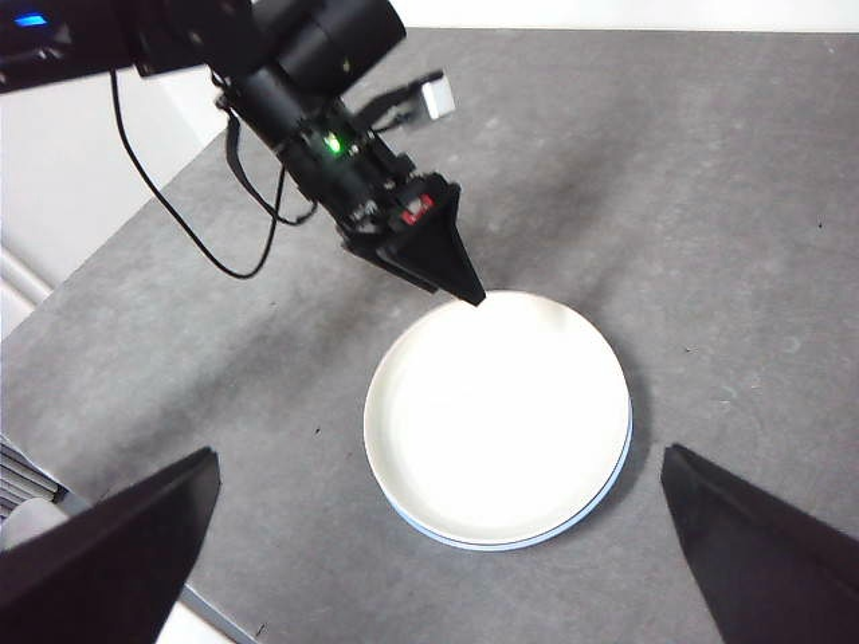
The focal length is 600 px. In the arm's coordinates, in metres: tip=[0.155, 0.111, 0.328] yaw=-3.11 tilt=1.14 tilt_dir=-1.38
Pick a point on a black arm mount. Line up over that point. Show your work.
Black arm mount: pixel (285, 59)
Going straight down, the gripper lands: below the picture
Gap right in the picture ~ -0.092 m
Gap up in the picture ~ 0.264 m
Picture right, in the arm's axes = (cos(yaw), sin(yaw)) = (cos(-3.11), sin(-3.11)) = (-1.000, -0.032)
Picture up, in the arm's axes = (-sin(yaw), cos(yaw)) = (0.032, -1.000)
Move = gap right * picture right + gap up * picture up = -0.092 * (-1.000, -0.032) + 0.264 * (0.032, -1.000) = (0.100, -0.261) m
Target = tip + move = (0.155, 0.111) + (0.100, -0.261) = (0.255, -0.150) m
Length of the move = sqrt(0.100**2 + (-0.261)**2) = 0.280 m
Already lined up (within 0.02 m)? 0.280 >= 0.02, so no
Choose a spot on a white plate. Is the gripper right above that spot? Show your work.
White plate: pixel (499, 415)
Going straight down, the gripper lands: below the picture
Gap right in the picture ~ -0.049 m
Gap up in the picture ~ 0.204 m
Picture right, in the arm's axes = (cos(yaw), sin(yaw)) = (cos(-3.11), sin(-3.11)) = (-1.000, -0.032)
Picture up, in the arm's axes = (-sin(yaw), cos(yaw)) = (0.032, -1.000)
Move = gap right * picture right + gap up * picture up = -0.049 * (-1.000, -0.032) + 0.204 * (0.032, -1.000) = (0.056, -0.202) m
Target = tip + move = (0.155, 0.111) + (0.056, -0.202) = (0.211, -0.091) m
Length of the move = sqrt(0.056**2 + (-0.202)**2) = 0.210 m
Lined up (within 0.02 m)? 0.210 >= 0.02, so no
